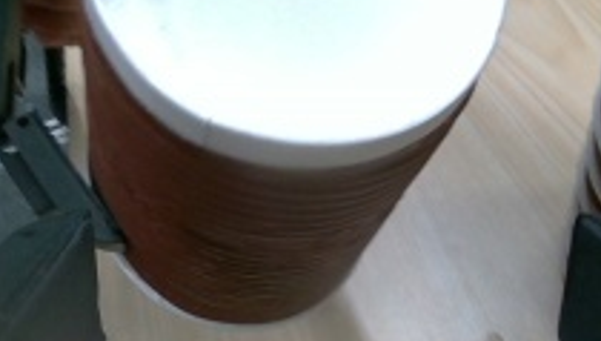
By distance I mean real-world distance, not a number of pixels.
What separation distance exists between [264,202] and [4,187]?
1.327 metres

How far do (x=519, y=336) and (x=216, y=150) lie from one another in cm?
17.0

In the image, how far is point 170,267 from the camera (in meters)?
0.132

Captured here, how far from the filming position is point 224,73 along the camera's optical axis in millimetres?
83

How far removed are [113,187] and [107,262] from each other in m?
0.158

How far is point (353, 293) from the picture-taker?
238mm

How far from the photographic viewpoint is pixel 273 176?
0.277 feet

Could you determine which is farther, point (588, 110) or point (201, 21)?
point (588, 110)

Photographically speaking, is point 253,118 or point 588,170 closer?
point 253,118

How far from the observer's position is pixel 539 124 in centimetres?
27.6

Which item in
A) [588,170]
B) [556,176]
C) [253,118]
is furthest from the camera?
[556,176]

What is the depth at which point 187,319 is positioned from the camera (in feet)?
0.798

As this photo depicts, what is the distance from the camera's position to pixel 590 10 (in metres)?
0.317

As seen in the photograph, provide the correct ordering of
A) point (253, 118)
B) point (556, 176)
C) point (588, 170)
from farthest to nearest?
point (556, 176) > point (588, 170) > point (253, 118)

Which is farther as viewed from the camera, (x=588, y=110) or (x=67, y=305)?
(x=588, y=110)

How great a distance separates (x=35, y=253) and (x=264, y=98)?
0.036m

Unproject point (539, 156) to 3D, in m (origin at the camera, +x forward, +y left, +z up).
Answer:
(0.264, -0.099, 0.006)

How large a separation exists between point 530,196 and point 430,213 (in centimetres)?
4.0

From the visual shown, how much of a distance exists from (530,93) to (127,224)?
0.215 meters

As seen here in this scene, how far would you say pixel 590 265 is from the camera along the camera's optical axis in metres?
0.091

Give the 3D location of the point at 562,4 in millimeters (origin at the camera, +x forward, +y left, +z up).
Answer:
(323, -131, 83)

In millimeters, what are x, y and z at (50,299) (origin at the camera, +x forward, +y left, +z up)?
(75, 31, -16)

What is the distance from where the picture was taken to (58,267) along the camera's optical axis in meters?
0.078
